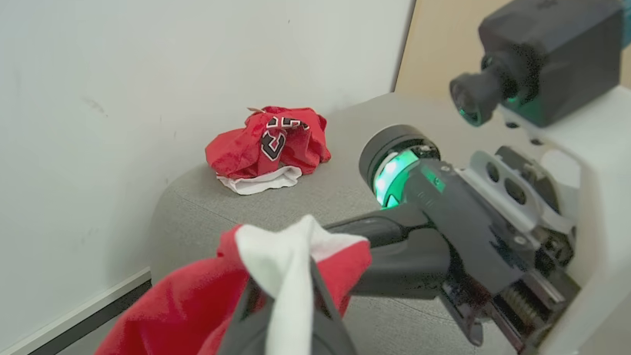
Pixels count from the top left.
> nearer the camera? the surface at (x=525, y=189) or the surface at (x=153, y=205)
The surface at (x=525, y=189)
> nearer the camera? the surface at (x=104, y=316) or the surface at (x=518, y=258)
The surface at (x=518, y=258)
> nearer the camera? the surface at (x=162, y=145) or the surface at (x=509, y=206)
The surface at (x=509, y=206)
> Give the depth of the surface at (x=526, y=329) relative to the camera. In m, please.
0.138 m
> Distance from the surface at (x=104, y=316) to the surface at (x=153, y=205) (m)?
0.252 m
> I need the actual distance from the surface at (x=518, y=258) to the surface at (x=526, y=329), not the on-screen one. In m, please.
0.026 m
